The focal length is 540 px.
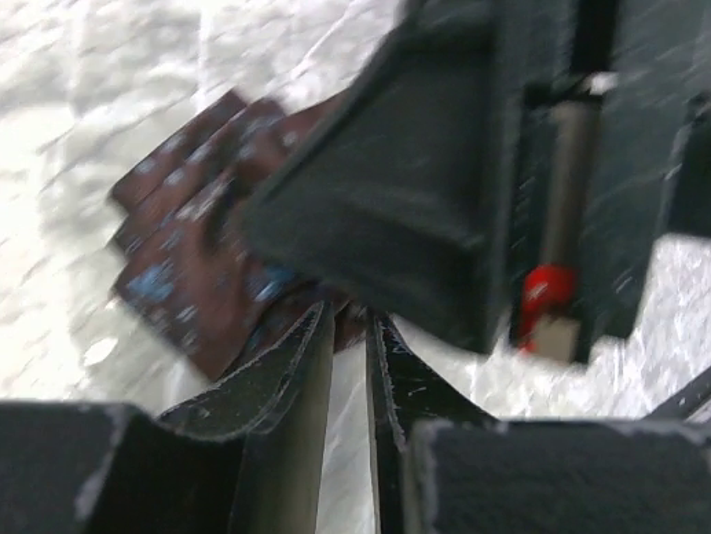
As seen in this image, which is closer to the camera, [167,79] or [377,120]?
[377,120]

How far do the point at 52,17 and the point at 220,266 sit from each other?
0.098 metres

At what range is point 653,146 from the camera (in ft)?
0.240

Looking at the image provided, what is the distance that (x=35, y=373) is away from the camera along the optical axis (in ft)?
0.537

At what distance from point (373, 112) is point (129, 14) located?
0.392 feet

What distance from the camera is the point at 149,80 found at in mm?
184

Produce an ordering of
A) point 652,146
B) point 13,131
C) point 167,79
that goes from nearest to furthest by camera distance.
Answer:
point 652,146 < point 13,131 < point 167,79

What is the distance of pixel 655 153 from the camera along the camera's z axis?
0.242ft

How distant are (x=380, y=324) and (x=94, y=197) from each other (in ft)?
0.350

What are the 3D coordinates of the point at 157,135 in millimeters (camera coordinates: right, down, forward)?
(-68, -45, 184)

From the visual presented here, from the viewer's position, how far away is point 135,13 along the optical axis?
0.183 m

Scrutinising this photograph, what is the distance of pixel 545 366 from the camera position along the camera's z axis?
10.30 inches

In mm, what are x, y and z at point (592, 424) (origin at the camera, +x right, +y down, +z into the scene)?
(15, 10, 33)

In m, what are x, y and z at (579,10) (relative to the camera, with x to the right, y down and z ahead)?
(0.034, -0.038, 0.078)

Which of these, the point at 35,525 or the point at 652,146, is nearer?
the point at 35,525

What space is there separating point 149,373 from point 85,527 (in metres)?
0.156

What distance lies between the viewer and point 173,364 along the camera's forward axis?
0.598 ft

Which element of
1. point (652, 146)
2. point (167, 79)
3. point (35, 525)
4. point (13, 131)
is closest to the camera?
point (35, 525)

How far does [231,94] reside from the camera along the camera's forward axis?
0.170 metres

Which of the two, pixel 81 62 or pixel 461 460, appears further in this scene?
pixel 81 62

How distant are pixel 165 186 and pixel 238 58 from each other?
67 millimetres

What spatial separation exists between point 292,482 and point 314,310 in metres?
0.060

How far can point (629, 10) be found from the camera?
0.219 feet
